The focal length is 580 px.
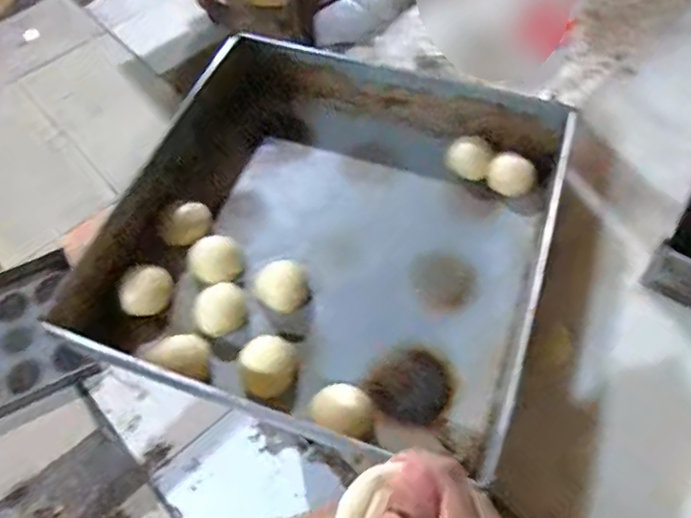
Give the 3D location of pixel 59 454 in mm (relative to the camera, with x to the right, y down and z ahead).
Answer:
(-722, 494, 1474)

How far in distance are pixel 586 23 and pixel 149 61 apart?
1949 millimetres

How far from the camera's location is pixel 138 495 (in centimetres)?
138.4

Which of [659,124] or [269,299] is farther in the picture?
[659,124]

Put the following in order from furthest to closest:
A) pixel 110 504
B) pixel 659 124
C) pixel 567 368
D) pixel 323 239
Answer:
pixel 110 504 > pixel 659 124 > pixel 323 239 > pixel 567 368

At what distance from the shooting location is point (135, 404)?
153.4 cm

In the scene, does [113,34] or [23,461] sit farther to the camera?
[113,34]

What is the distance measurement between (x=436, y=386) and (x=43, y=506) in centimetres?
126.9

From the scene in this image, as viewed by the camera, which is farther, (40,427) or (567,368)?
(40,427)

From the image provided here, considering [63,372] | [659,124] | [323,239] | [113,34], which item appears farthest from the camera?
[113,34]

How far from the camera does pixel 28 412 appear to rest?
1.52 m

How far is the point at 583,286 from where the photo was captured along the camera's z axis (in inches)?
23.33

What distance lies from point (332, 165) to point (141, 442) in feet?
3.59

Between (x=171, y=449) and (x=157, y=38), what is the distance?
1691 millimetres

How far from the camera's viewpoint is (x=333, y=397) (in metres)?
0.54

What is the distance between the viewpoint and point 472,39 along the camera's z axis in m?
0.81

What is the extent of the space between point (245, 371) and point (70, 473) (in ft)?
3.75

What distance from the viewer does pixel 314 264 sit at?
625 mm

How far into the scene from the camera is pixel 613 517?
48.3 cm

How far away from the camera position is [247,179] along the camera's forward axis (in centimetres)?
68.4

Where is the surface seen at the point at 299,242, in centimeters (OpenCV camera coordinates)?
(-5.0, -1.8, 63.8)

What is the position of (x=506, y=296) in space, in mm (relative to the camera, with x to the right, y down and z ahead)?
(163, 38, 590)

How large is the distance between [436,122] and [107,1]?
2.31m
